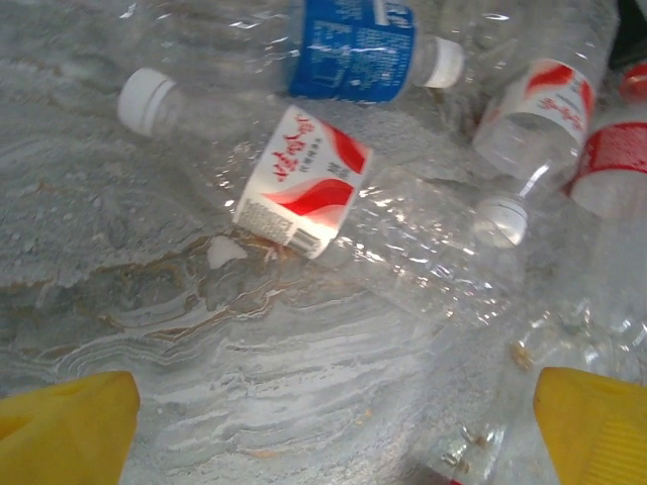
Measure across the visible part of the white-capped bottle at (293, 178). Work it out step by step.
Physical size ≈ 27.5 cm
Edge pixels: (121, 92), (516, 289)
Size in pixels = sqrt((516 - 121)^2 + (289 - 92)^2) = 441 px
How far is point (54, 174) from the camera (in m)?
0.209
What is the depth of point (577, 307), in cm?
30.1
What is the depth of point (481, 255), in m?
0.273
